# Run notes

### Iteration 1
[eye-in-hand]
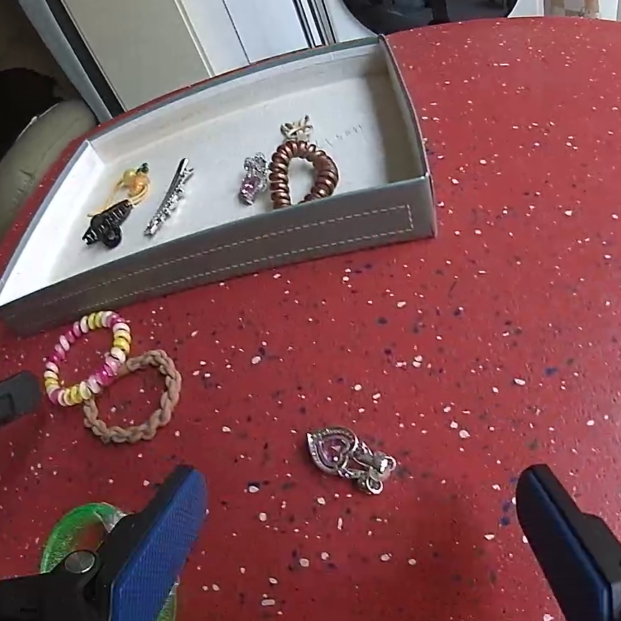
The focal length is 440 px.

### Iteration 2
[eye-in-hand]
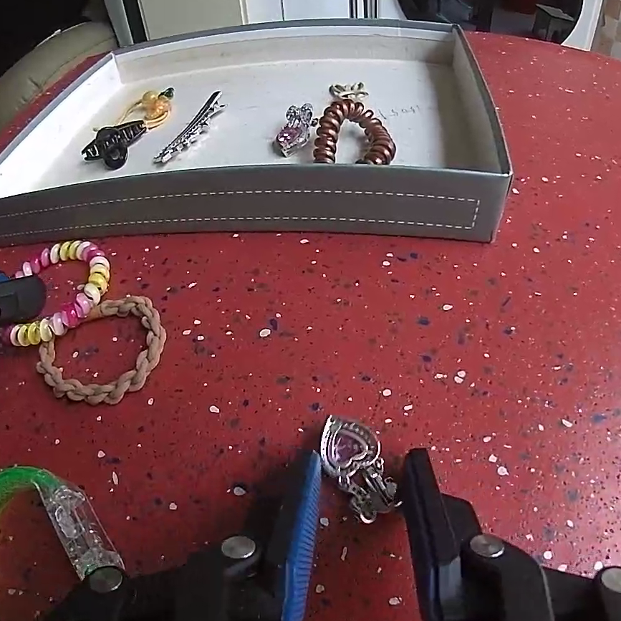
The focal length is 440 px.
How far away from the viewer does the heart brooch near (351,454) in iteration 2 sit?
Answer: 129 millimeters
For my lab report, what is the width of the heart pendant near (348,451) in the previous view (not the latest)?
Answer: 16 millimeters
